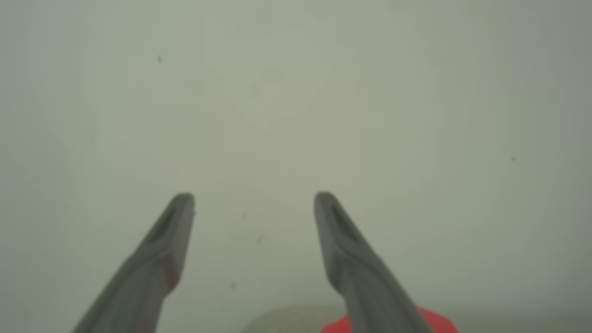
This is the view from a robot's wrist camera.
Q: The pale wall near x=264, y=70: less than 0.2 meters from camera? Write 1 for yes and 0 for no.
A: 0
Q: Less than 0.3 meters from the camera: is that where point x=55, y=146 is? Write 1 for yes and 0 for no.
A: 0
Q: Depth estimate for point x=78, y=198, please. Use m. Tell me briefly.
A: About 0.406 meters from the camera.
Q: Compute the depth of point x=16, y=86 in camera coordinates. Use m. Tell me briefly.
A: 0.370 meters or so.
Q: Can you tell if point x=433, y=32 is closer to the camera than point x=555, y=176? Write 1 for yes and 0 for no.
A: 1
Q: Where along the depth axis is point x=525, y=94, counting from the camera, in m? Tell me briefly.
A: It's 0.468 meters away.
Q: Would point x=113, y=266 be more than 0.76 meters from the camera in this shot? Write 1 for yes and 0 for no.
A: 0
